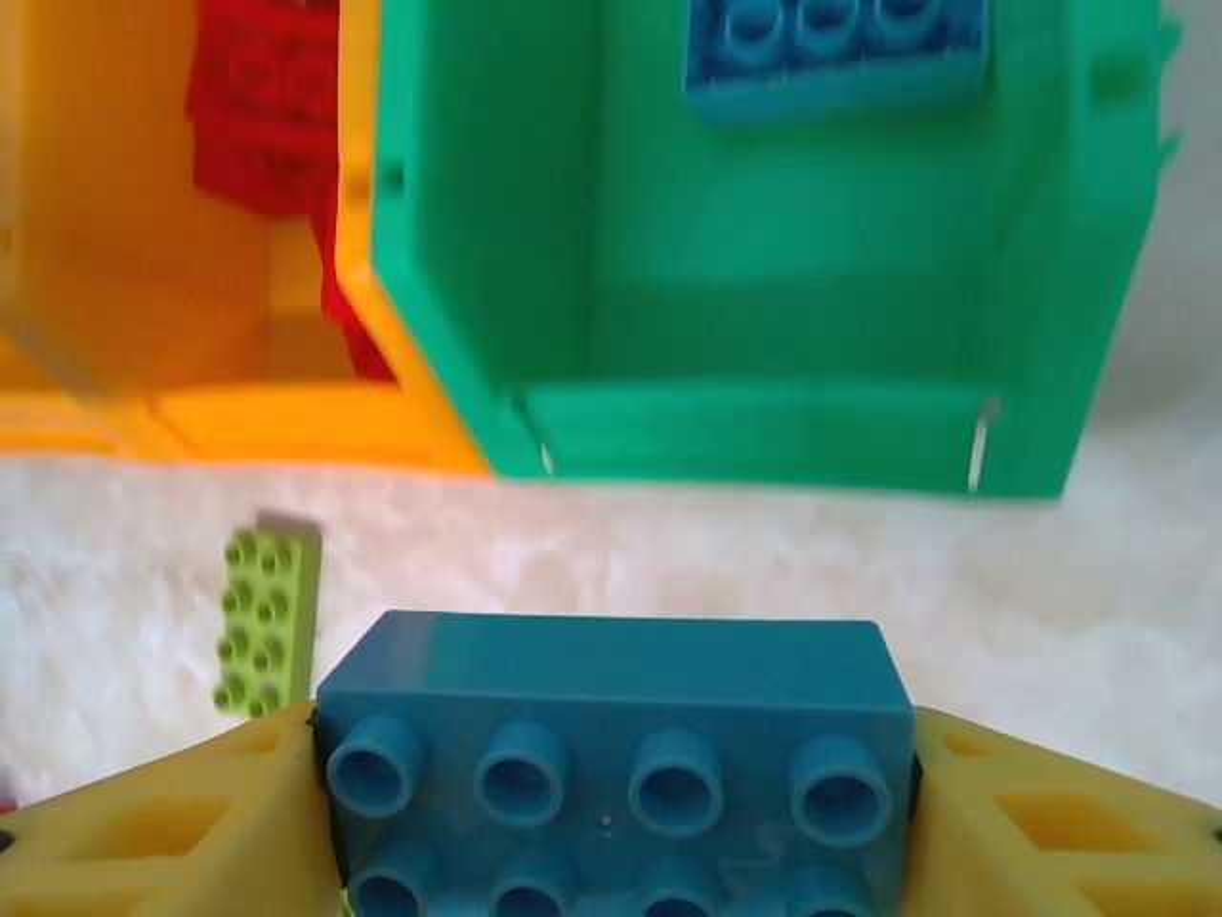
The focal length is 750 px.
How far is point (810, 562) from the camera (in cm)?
18.5
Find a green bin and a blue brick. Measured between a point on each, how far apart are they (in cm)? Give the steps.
Green bin: at (764, 430), depth ≈ 15.0 cm
Blue brick: at (611, 677), depth ≈ 8.0 cm
Offset in the image plane ≈ 4.2 cm
Depth offset = 15.0 - 8.0 = 7.0 cm
Total distance = √(offset in the image plane² + depth offset²) = √(4.2² + 7.0²) = 8.2 cm
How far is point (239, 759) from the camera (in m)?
0.077
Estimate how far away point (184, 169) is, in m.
0.219
